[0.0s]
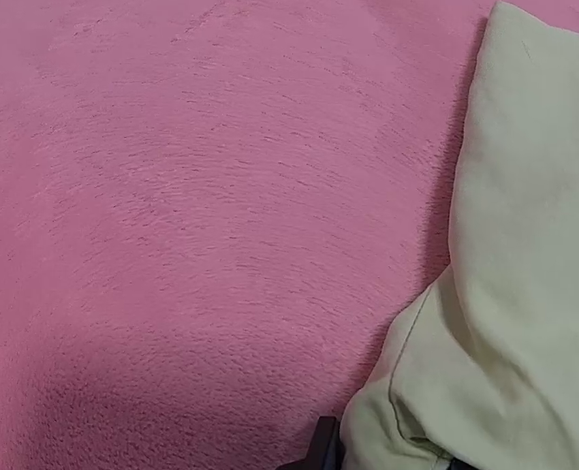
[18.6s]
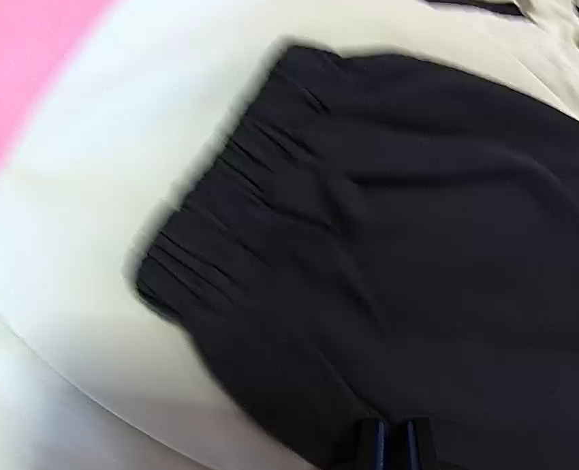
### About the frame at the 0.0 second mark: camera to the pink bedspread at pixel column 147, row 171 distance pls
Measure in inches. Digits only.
5.1

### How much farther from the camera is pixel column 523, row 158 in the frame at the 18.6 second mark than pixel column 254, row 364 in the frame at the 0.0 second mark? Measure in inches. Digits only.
0.8

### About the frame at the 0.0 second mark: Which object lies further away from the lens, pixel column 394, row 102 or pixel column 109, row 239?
pixel column 394, row 102

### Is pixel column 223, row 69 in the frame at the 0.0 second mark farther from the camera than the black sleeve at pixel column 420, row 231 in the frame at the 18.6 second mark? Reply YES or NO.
YES

